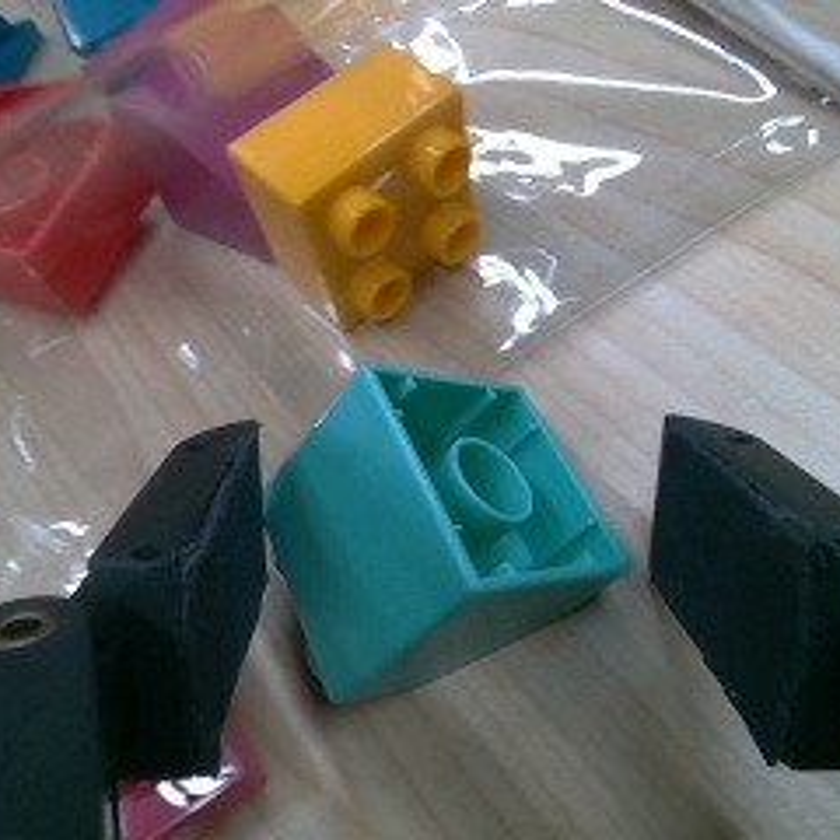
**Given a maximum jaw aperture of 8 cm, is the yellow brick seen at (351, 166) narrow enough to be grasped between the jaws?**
Yep

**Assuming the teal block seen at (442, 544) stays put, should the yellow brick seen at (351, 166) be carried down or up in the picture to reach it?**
down

